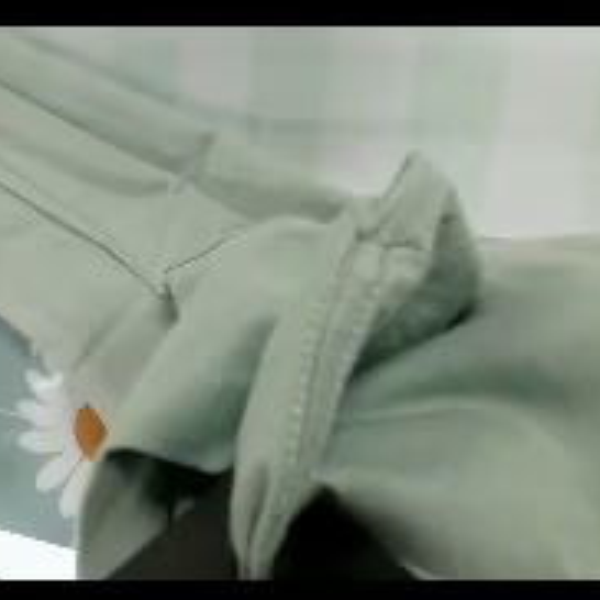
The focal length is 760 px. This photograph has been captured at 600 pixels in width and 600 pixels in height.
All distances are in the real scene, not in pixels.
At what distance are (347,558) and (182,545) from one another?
3.1cm

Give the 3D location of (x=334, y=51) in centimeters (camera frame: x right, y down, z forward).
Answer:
(1.5, -11.3, 35.3)

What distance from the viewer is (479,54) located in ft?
1.097

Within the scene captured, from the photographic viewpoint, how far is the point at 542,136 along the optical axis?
331 mm

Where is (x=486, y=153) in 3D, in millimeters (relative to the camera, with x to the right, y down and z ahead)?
(81, -64, 339)

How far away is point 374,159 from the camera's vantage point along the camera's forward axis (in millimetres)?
355

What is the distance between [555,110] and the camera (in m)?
0.328

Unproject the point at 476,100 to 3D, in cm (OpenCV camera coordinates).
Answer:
(7.6, -8.6, 33.7)

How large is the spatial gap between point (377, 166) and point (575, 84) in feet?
0.285

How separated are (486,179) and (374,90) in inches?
2.54

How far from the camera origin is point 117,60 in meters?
0.388

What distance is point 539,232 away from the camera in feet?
1.105

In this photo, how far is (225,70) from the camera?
371mm

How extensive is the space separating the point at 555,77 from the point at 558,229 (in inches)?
2.45

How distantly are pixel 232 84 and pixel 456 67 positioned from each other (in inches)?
4.15

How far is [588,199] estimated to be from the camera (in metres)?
0.329

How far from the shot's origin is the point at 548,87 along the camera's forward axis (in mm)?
327

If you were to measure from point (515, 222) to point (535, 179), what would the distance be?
0.064ft
